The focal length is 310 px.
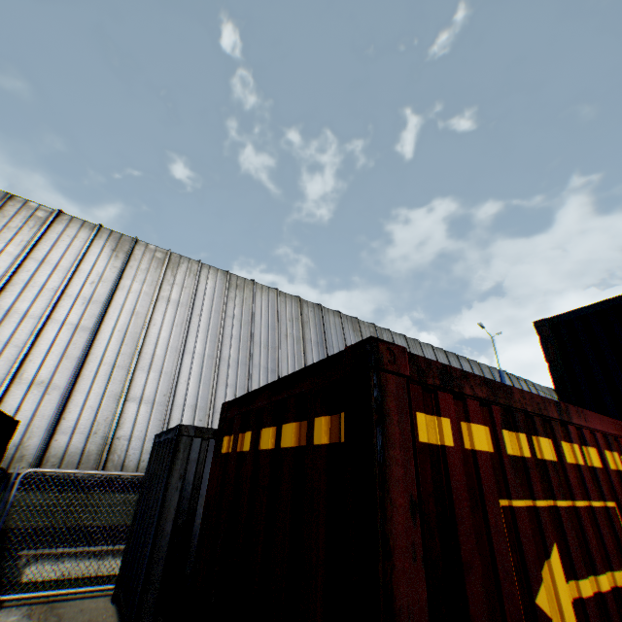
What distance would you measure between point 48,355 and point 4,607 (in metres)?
6.33

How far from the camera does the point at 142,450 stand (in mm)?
9602

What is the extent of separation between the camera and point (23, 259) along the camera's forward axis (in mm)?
10836

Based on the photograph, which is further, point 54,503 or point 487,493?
point 54,503

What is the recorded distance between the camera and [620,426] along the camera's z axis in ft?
11.6

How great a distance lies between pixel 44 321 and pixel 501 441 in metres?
12.7

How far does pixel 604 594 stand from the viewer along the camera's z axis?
216cm

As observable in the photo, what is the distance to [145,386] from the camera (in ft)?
35.1

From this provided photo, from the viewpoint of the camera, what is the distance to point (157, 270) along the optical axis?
45.0 ft

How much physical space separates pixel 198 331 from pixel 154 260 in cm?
396

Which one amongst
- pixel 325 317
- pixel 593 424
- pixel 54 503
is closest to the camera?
pixel 593 424

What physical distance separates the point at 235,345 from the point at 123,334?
14.0 feet

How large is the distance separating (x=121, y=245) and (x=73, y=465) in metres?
8.76

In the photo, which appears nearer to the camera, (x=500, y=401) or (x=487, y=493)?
(x=487, y=493)

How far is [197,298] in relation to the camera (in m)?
14.0

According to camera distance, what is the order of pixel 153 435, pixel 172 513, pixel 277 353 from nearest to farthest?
pixel 172 513 → pixel 153 435 → pixel 277 353

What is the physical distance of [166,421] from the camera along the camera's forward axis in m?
10.3

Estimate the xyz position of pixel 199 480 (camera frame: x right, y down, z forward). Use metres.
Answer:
(-1.95, 2.97, 5.45)

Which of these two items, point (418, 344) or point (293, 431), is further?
point (418, 344)

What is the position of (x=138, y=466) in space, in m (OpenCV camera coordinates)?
(-5.17, 4.65, 9.32)

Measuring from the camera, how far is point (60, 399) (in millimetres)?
9203

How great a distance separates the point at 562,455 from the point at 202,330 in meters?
12.6

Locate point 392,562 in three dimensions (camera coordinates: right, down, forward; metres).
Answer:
(0.34, 1.06, 1.31)
